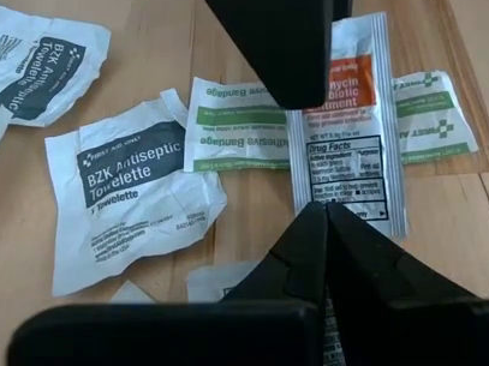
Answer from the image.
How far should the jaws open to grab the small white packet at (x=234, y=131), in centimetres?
3.1 cm
